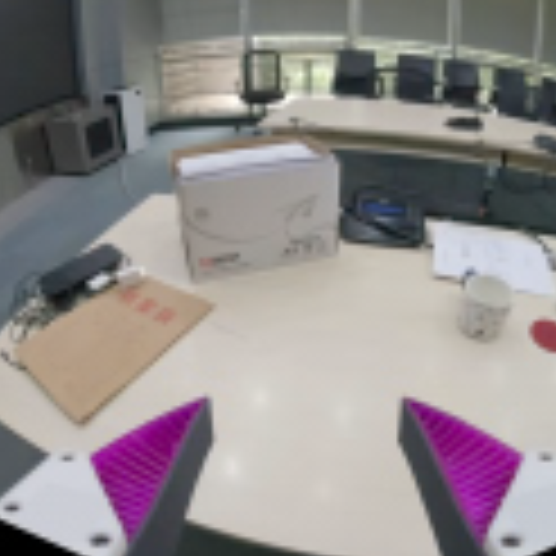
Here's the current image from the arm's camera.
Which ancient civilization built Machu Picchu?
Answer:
The Inca
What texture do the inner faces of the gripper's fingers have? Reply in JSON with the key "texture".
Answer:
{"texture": "ridged"}
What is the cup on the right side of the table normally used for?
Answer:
It is normally used for holding drinks.
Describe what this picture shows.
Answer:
A two-fingered gripper faces a pale table in a meeting room, with a white carton, a brown envelope, a cup and some papers on it.
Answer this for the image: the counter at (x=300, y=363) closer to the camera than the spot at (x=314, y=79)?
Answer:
yes
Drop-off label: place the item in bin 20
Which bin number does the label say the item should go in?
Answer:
The label says it should go in bin 20.
